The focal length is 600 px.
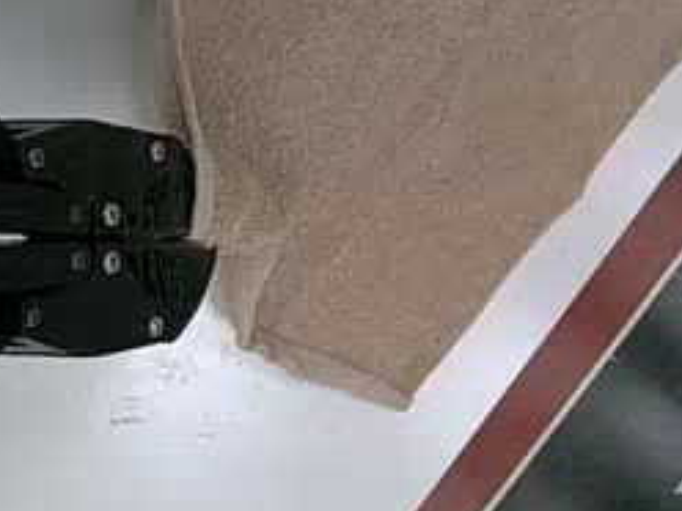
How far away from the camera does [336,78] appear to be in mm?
266

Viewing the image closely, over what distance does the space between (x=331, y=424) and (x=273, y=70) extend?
24.2 cm

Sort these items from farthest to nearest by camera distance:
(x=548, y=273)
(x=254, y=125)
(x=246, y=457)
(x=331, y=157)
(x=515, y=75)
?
1. (x=548, y=273)
2. (x=246, y=457)
3. (x=515, y=75)
4. (x=331, y=157)
5. (x=254, y=125)

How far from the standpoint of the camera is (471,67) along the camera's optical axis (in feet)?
0.99

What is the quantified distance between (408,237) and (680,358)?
382.6 centimetres

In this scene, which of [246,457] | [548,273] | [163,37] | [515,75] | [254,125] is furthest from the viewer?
[548,273]

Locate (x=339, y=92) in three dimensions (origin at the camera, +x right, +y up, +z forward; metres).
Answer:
(0.000, 0.075, 0.271)

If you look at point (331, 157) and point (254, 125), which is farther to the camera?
point (331, 157)

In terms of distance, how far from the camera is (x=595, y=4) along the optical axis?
32.1cm

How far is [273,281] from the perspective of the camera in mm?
310

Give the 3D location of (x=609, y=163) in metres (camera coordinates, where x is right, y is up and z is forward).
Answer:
(0.200, 0.069, 0.423)

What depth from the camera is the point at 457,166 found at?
0.33 metres

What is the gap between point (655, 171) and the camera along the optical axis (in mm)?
467

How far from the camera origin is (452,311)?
0.40 m

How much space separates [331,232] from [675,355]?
3.72 m

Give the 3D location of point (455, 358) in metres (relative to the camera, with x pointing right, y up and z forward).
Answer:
(0.086, -0.077, 0.442)

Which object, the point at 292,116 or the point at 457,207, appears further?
the point at 457,207

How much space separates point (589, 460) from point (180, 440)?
3.66m

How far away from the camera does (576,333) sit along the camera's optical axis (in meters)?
2.46

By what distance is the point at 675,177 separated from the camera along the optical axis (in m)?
2.25

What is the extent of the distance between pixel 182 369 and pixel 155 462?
0.06 m

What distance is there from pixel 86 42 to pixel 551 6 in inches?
9.01
